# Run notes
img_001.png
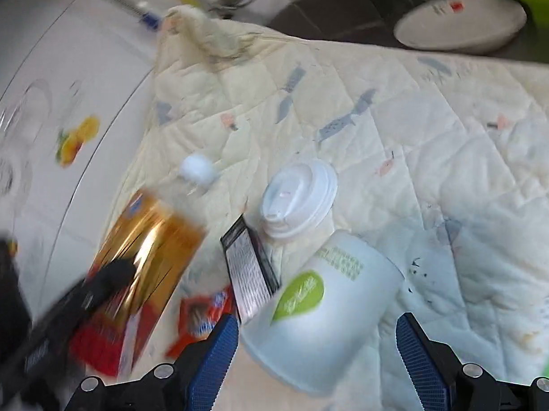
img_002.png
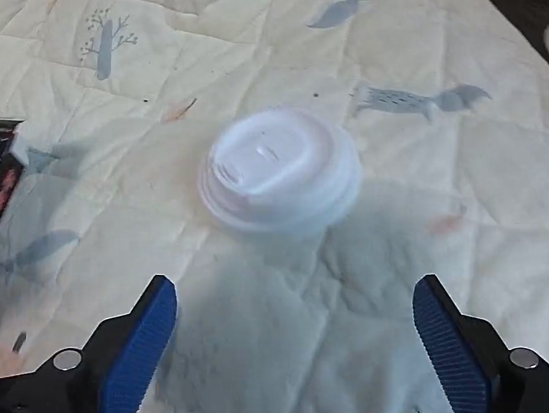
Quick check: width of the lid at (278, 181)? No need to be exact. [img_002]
4 inches
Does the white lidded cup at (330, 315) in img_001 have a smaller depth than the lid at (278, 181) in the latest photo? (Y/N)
Y
